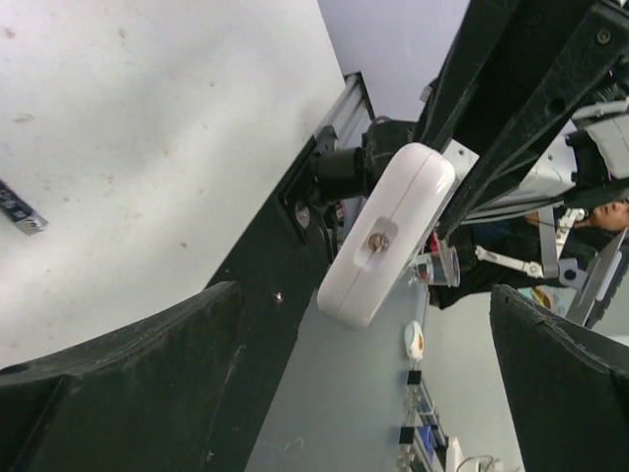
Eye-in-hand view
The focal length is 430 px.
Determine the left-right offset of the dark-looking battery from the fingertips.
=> left: 172 mm
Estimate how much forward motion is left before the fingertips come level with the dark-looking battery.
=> 59 mm
